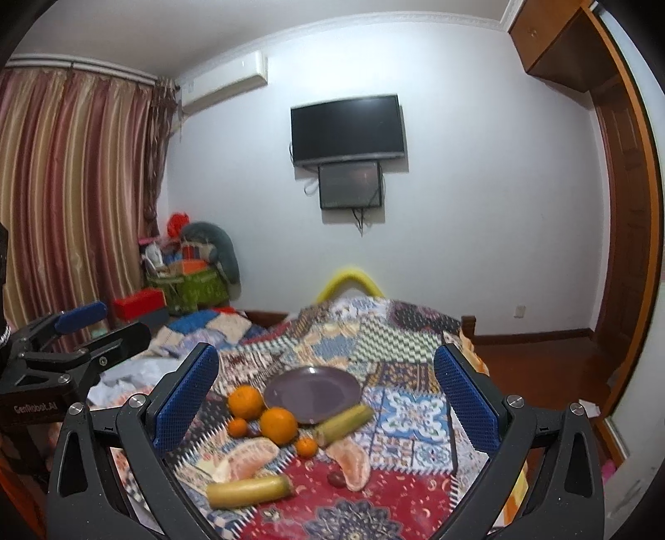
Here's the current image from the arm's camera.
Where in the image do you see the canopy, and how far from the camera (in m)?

No canopy in view, so I can't say.

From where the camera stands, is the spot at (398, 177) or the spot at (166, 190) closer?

That's the spot at (398, 177).

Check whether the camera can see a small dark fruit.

yes

